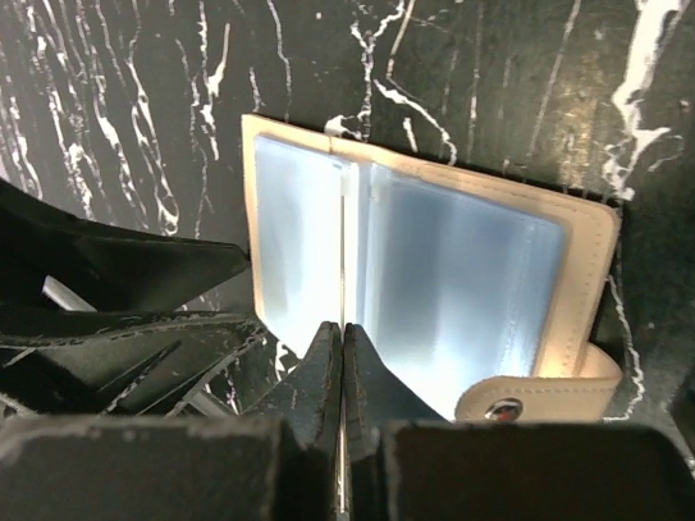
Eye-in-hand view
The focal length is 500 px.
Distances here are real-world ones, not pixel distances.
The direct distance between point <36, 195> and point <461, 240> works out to 500 mm.
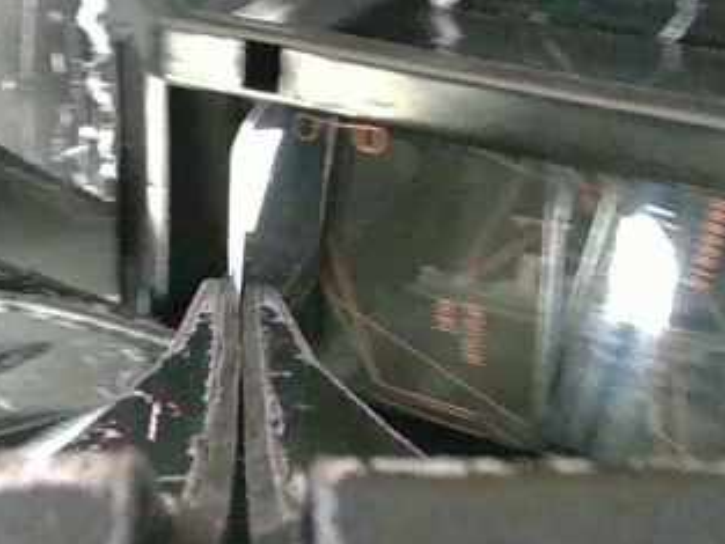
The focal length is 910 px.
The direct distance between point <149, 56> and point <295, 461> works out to 68 mm.
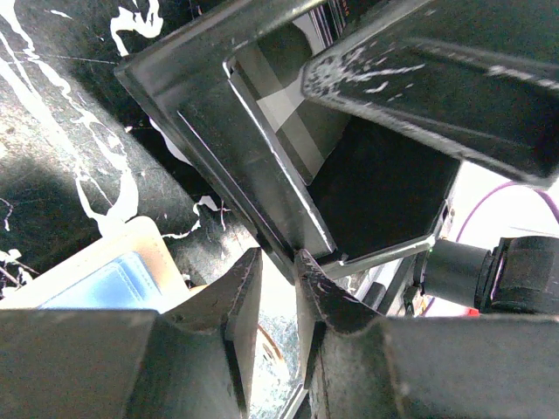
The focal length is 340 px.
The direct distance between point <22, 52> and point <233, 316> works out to 92 mm.
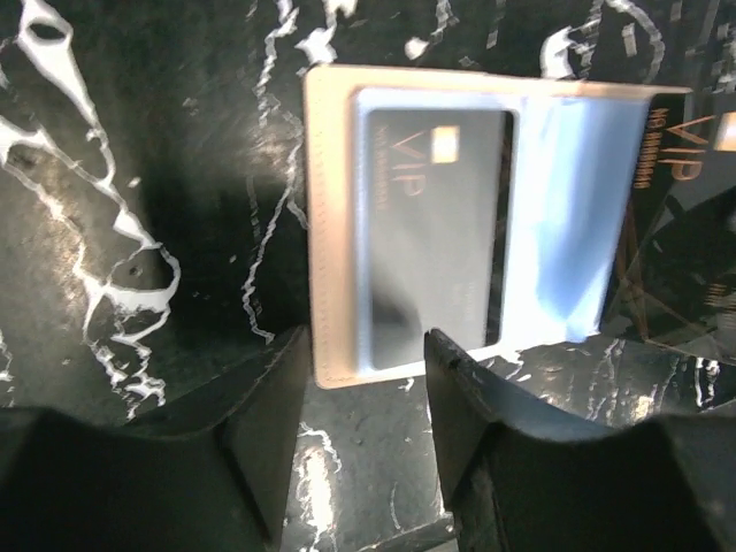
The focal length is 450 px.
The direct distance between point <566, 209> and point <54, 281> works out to 170 mm.
